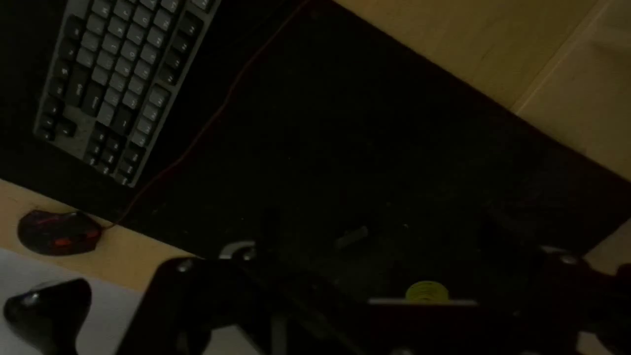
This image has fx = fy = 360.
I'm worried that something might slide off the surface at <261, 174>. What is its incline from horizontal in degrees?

about 0 deg

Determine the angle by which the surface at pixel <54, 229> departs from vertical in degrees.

about 61 deg

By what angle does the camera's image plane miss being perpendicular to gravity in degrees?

about 30 deg

